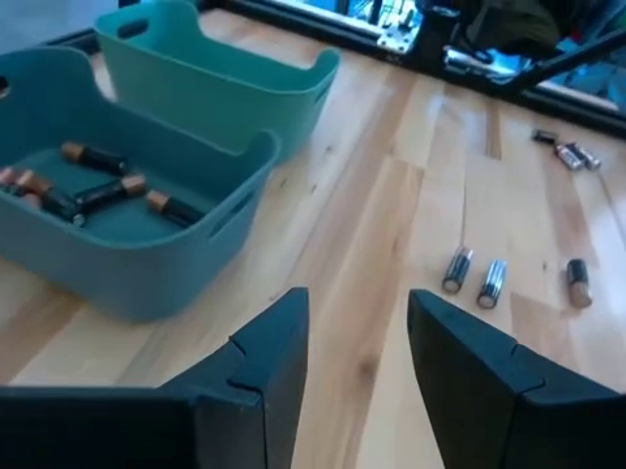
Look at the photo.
Compute the lateral displacement of the silvery-grey battery at (496, 275) from the center of the fingertips.
Maybe 4.9 inches to the right.
The copper-ended battery at (97, 197) within 20 inches of the fingers' ends?
Yes
Along the approach vector, what's the offset from the TCP to the silvery-grey battery at (496, 275)?
Something like 7.9 inches.
